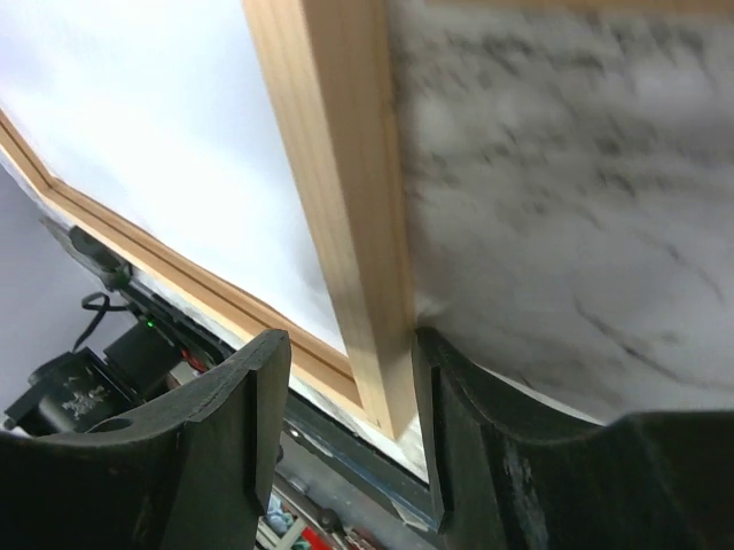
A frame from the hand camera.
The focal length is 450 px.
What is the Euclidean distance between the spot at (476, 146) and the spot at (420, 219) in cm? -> 2.9 cm
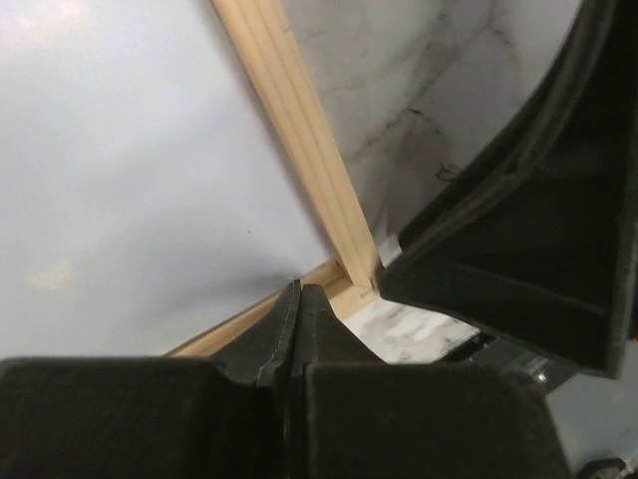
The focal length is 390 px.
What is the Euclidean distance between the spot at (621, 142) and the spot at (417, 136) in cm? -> 8.6 cm
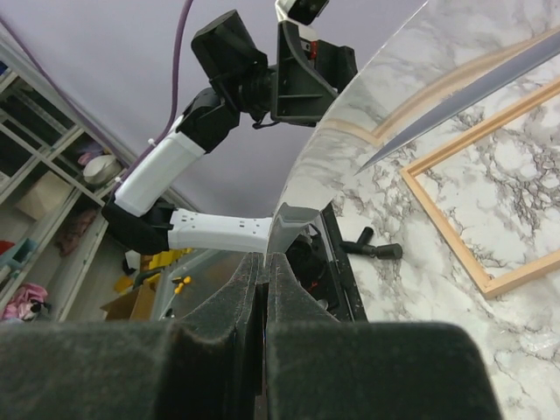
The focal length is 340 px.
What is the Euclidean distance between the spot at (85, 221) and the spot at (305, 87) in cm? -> 283.1 cm
